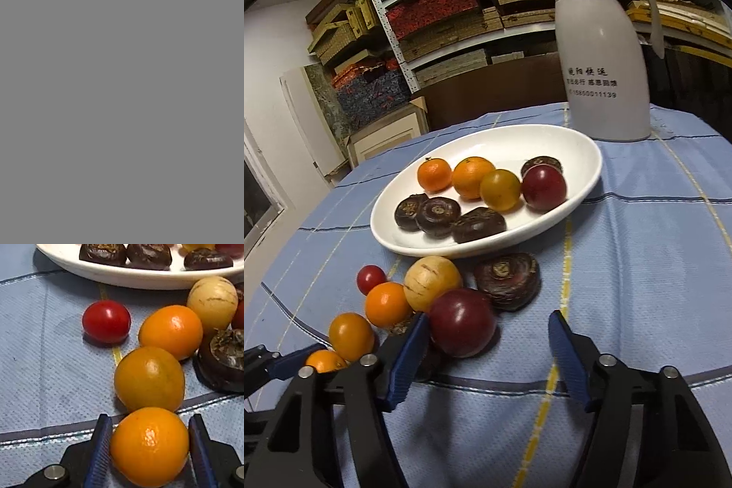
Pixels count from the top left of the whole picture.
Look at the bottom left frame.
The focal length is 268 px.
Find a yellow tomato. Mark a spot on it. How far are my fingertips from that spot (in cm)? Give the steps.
Where the fingertips would meet: at (148, 426), depth ≈ 13.1 cm
Yellow tomato: at (149, 379), depth ≈ 12.7 cm
Ahead = object depth − fingertip depth = 12.7 − 13.1 = -0.4 cm
Right of the fingertips ≈ 0.0 cm
Down from the fingertips ≈ -2.4 cm
Total distance = √(ahead² + right² + down²) = √((-0.4)² + 0.0² + (-2.4)²) = 2.4 cm
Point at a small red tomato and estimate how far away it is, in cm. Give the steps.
Location: (106, 321)
Edges: (81, 323), (131, 323)
Span in the image = 131 − 81 = 50 px
Actual span ≈ 3.2 cm
Depth = focal length × actual span / span in the image = 268 × 3.2 / 50 = 17.2 cm
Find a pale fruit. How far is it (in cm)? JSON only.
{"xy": [212, 303], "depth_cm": 16.7}
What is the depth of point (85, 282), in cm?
23.0
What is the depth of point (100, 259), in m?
0.214
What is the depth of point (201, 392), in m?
0.163
